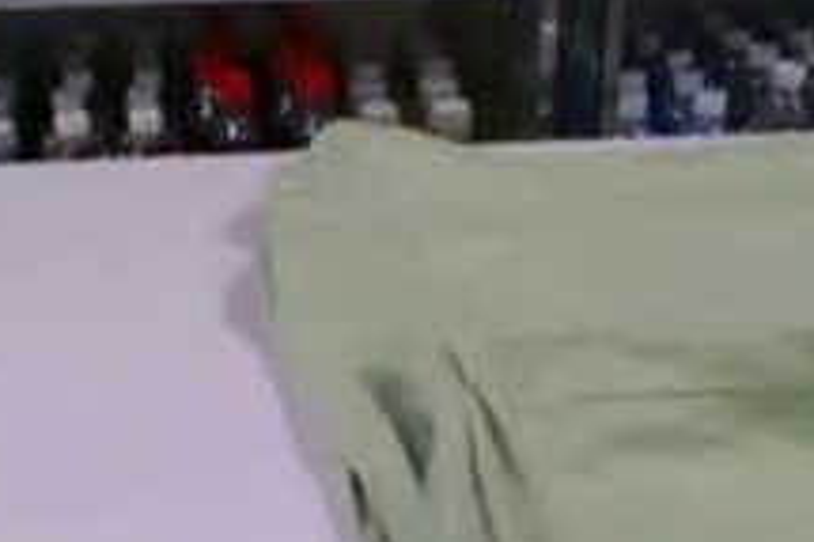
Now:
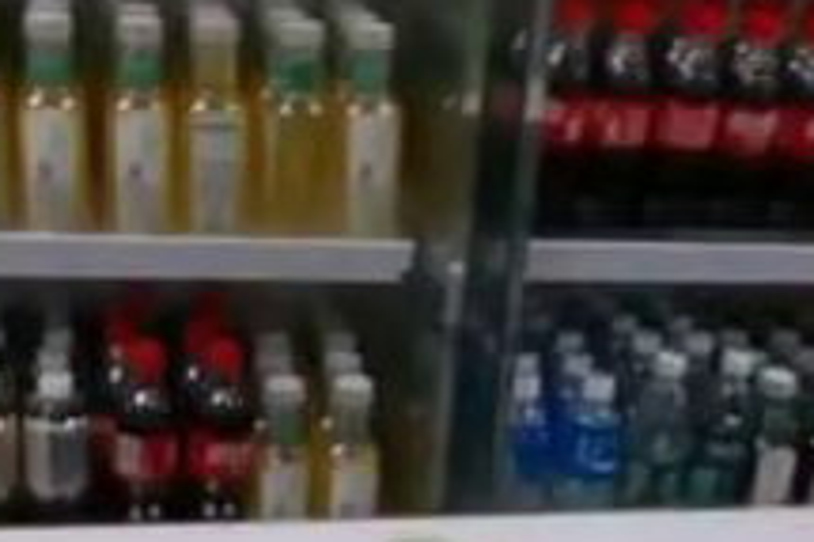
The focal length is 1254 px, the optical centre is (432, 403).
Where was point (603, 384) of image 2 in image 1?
[715, 99]
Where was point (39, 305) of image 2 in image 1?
[128, 46]
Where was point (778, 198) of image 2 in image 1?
out of view
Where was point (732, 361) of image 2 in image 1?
out of view
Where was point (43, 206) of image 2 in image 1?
out of view
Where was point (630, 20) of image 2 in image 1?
out of view
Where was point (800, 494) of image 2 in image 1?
out of view
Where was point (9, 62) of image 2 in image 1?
out of view
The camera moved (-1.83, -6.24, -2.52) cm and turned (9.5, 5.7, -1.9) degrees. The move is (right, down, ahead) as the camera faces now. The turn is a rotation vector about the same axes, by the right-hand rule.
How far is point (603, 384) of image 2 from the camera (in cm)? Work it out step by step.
Same point in image 1: (715, 99)
Lens distortion: small
Corrected for the turn = (715, 99) rotated by (-9.5, -5.7, 1.9) degrees = (587, 323)
Parallax in y = 323 - 384 = -61 px
Pixels from centre = 323 - 403 = -80 px
Depth = (focal length * move down - pixels from centre * move ahead) / parallax = (1254 * (-6.24) - (-80) * (-2.52)) / (-61) = (-7824.96 - 201.6) / (-61) = -8026.56 / (-61) = 131.6 cm
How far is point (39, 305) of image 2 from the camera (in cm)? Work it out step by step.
Same point in image 1: (128, 46)
Lens distortion: small
Corrected for the turn = (128, 46) rotated by (-9.5, -5.7, 1.9) degrees = (13, 244)
Parallax in y = 244 - 305 = -61 px
Pixels from centre = 244 - 403 = -159 px
Depth = (focal length * move down - pixels from centre * move ahead) / parallax = (1254 * (-6.24) - (-159) * (-2.52)) / (-61) = (-7824.96 - 400.68) / (-61) = -8225.64 / (-61) = 134.8 cm
